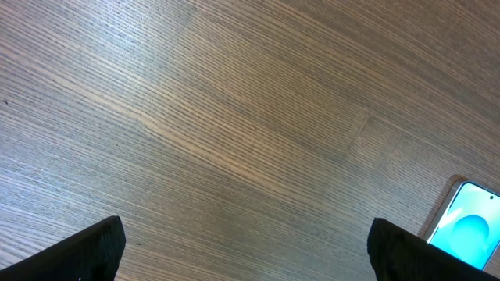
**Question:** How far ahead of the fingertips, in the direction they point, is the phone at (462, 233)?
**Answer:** Approx. 0.106 m.

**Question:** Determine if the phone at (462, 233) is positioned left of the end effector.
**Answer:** No.

